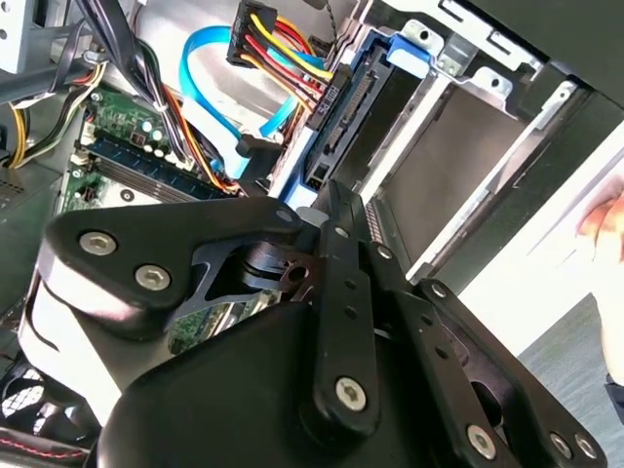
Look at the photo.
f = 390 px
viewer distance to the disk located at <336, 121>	17.5 centimeters
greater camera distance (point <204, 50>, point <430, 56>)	point <204, 50>
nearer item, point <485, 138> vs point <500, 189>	point <500, 189>
